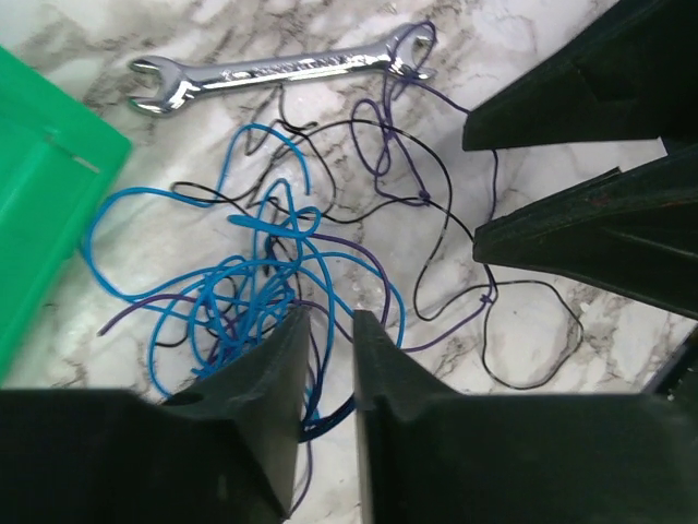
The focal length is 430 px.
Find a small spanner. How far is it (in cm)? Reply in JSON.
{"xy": [182, 82], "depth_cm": 18.3}
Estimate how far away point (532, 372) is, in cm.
24.4
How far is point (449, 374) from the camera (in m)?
0.227
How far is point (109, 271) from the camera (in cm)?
17.7
